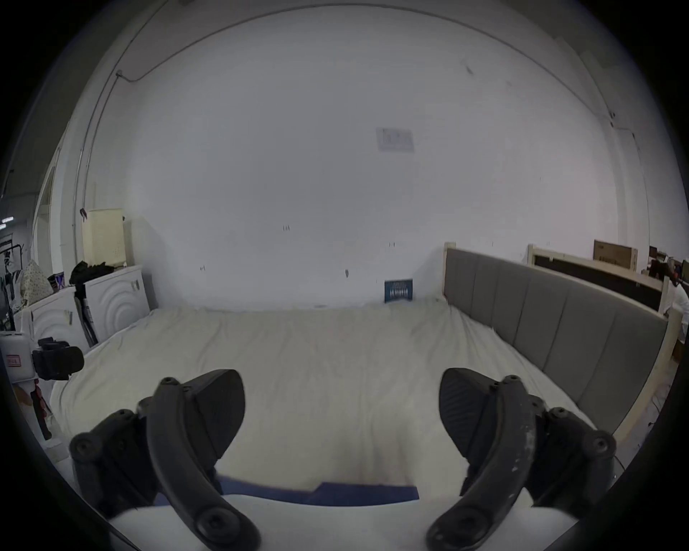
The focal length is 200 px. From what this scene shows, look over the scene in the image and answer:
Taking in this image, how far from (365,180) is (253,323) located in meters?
0.99

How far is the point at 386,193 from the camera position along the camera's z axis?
1.11 meters

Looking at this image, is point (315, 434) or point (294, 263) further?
point (294, 263)

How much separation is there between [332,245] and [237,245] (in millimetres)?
598

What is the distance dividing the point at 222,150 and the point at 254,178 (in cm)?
34.2

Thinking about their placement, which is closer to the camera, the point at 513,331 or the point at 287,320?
the point at 513,331

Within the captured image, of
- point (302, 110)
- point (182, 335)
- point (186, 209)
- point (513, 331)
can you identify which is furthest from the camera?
point (186, 209)

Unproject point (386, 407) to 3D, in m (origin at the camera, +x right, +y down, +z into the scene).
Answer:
(0.104, 0.326, 0.431)

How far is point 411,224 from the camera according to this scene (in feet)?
3.76

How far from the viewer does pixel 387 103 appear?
0.97 meters

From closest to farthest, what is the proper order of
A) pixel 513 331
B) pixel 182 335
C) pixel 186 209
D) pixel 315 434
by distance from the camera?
pixel 315 434
pixel 513 331
pixel 182 335
pixel 186 209

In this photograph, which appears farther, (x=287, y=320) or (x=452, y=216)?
(x=452, y=216)

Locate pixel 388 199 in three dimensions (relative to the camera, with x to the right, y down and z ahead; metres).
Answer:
(0.251, -0.446, 1.113)

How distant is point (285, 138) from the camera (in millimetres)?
1015

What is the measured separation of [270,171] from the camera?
3.482 ft

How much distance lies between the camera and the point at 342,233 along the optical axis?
3.786ft

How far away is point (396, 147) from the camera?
3.419ft

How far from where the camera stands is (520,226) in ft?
3.75

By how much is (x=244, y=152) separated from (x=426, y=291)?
57.18 inches

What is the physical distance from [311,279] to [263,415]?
2.841 feet

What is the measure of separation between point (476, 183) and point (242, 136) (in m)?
1.56

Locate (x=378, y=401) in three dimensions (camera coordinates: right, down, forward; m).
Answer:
(0.085, 0.322, 0.453)

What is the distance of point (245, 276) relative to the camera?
119.5cm
